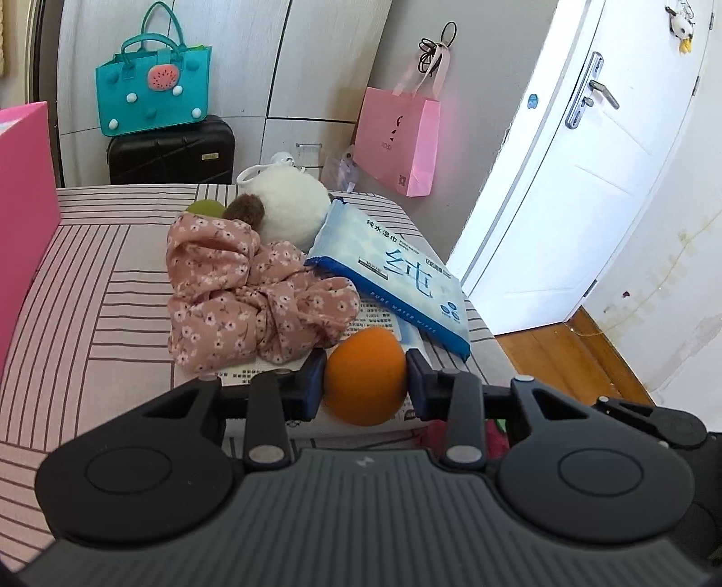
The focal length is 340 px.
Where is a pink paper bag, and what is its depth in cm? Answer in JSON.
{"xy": [397, 135], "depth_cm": 84.0}
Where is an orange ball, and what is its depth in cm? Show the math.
Pixel: (364, 379)
Edges: (324, 376), (405, 376)
Size in the image = 405 - 324 = 81 px
Actual size ≈ 3.2 cm
Distance = focal length * actual size / size in the image = 340 * 3.2 / 81 = 13.4 cm
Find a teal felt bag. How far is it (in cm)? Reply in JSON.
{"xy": [146, 90], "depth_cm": 58.6}
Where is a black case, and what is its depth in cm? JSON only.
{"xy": [184, 153], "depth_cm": 71.7}
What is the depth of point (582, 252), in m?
1.063
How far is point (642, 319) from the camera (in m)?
1.090
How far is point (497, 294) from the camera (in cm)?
102.2
